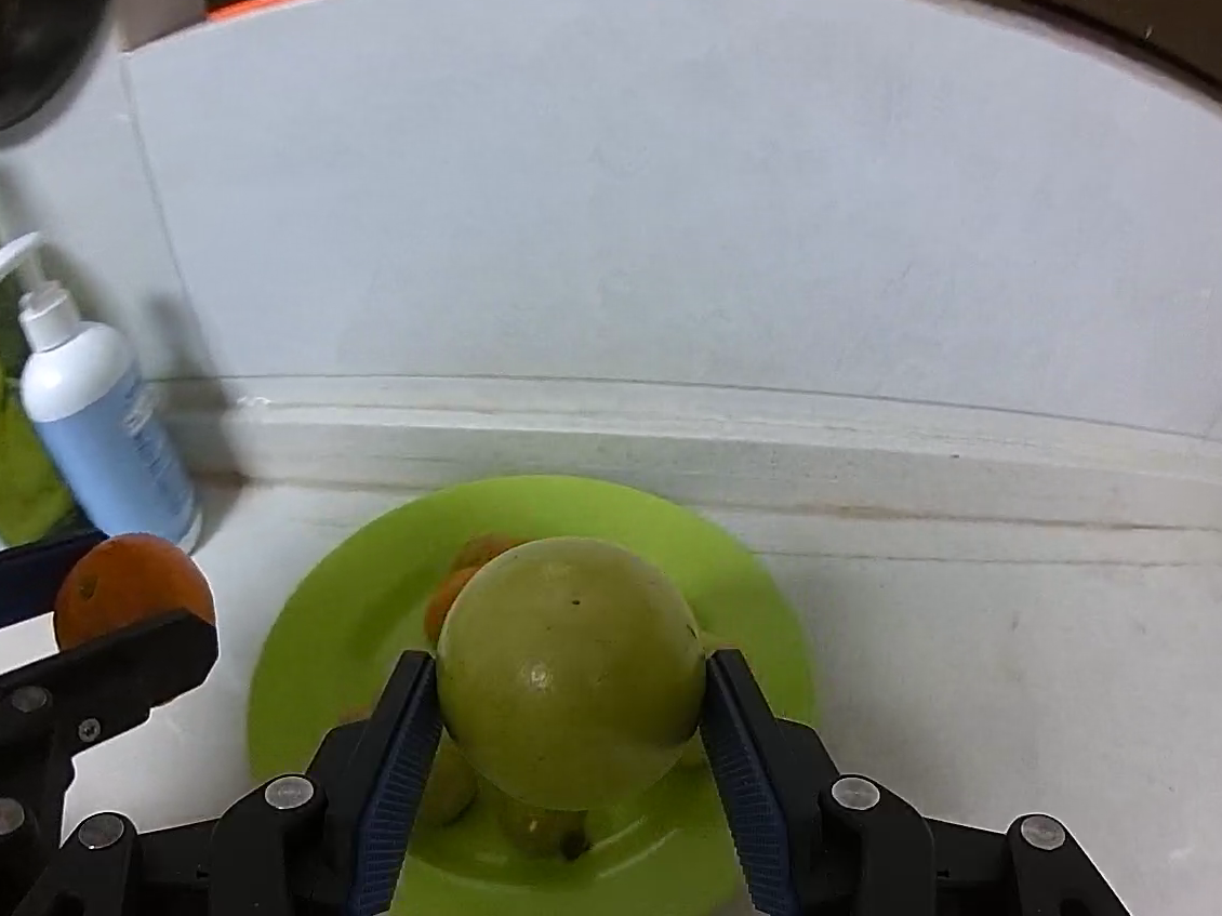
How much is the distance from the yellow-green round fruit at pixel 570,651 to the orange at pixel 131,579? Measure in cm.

9.8

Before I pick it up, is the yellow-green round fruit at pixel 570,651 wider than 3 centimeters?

yes

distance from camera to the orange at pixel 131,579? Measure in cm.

12.1

